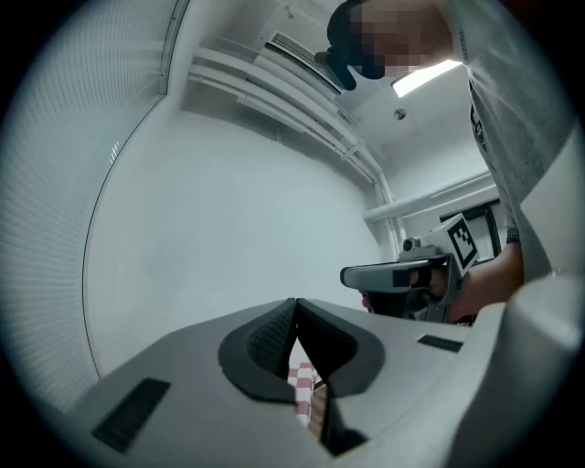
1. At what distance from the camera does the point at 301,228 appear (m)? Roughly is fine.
~1.26m
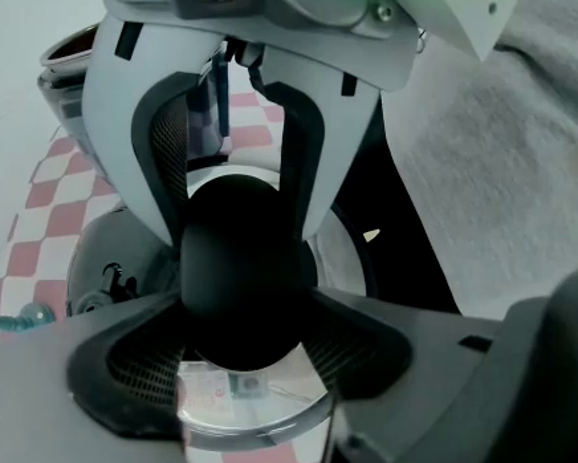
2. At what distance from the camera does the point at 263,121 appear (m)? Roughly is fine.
~0.39m
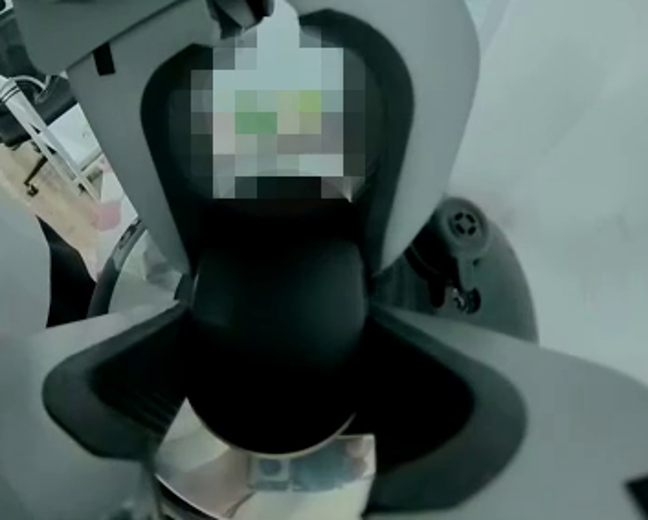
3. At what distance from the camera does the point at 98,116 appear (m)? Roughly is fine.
~0.07m
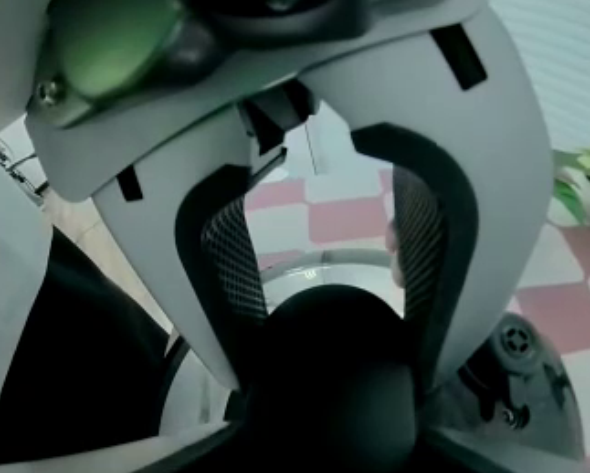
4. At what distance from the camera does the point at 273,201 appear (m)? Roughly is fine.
~0.34m
